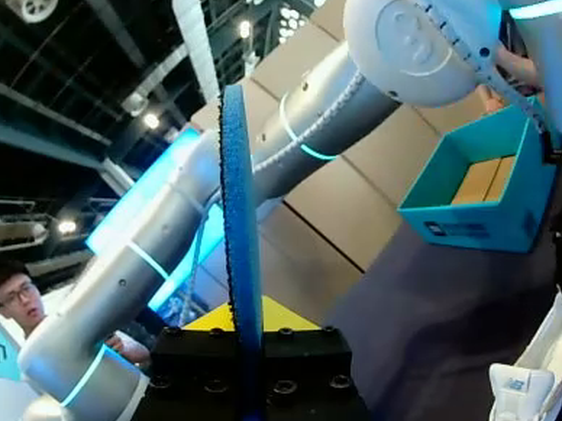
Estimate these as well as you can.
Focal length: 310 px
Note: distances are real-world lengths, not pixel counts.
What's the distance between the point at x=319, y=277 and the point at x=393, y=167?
About 107 cm
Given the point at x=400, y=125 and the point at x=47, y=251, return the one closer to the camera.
The point at x=400, y=125
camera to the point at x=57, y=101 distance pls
About 443 cm
